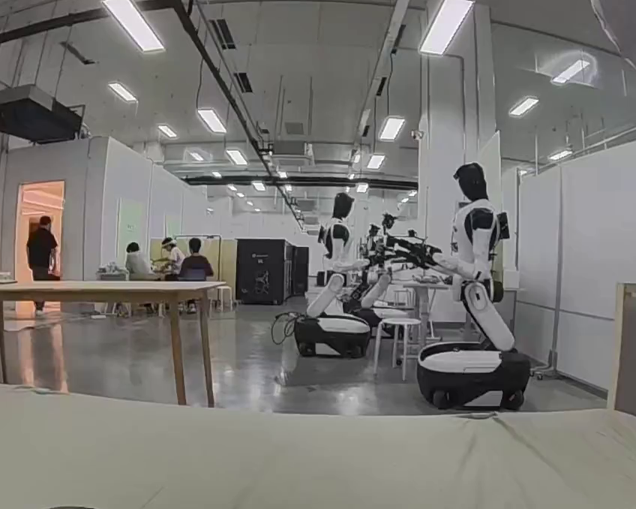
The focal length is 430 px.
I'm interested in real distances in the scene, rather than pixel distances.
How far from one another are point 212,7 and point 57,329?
5.35 metres

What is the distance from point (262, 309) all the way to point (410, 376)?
462.3 cm

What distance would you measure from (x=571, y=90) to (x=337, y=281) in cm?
660.1

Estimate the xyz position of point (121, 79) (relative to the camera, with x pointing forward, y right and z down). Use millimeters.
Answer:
(7877, -4076, -3683)

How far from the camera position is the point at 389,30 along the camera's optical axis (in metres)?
5.36

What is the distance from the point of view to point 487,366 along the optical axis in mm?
2282

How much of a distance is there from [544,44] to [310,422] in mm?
7708

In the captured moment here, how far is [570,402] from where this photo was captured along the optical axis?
7.714 feet

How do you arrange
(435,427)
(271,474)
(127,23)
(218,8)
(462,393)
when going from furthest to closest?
1. (218,8)
2. (127,23)
3. (462,393)
4. (435,427)
5. (271,474)

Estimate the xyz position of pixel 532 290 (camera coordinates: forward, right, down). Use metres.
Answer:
(3.504, 1.924, 0.292)

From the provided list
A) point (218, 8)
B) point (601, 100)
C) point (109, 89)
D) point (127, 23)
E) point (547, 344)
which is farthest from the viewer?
point (109, 89)

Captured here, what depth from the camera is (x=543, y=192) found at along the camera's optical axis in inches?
132.84

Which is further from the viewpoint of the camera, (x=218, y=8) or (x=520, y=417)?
(x=218, y=8)

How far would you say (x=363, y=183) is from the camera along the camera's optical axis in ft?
26.82

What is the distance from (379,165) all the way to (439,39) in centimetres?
415.8

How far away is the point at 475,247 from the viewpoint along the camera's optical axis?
2374 millimetres

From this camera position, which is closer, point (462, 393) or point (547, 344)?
point (462, 393)

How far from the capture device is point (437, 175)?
5945mm

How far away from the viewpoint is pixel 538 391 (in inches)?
103.64

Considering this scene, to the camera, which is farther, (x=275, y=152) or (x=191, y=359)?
(x=275, y=152)

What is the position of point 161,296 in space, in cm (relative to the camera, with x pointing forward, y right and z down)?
(183.8, -70.5, 17.6)

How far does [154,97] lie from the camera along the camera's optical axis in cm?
818.5

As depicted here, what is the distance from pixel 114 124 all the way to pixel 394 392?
8.19 m
